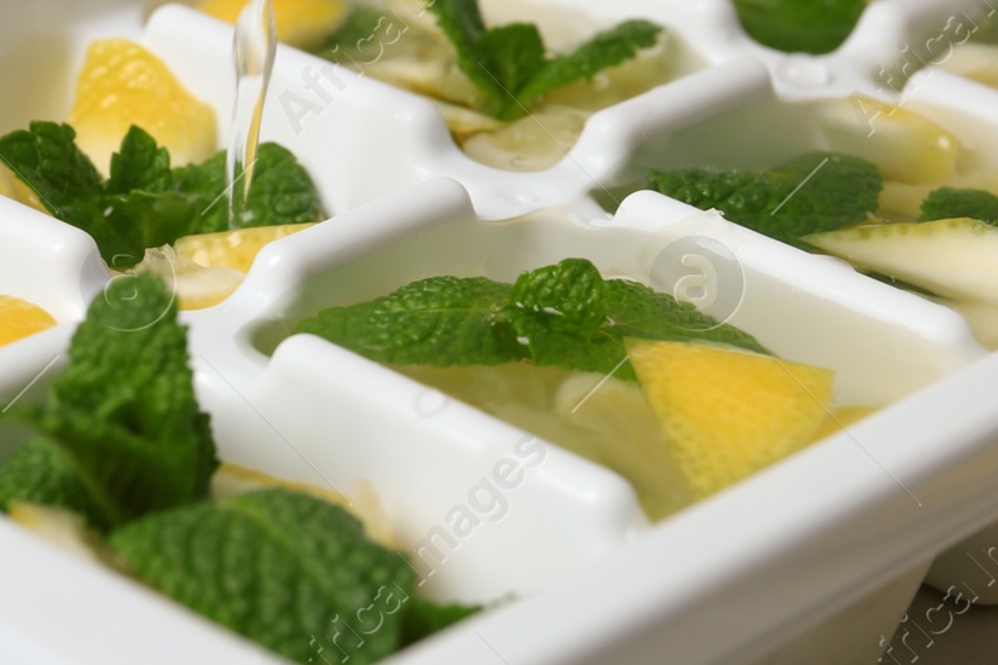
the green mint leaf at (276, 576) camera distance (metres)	0.23
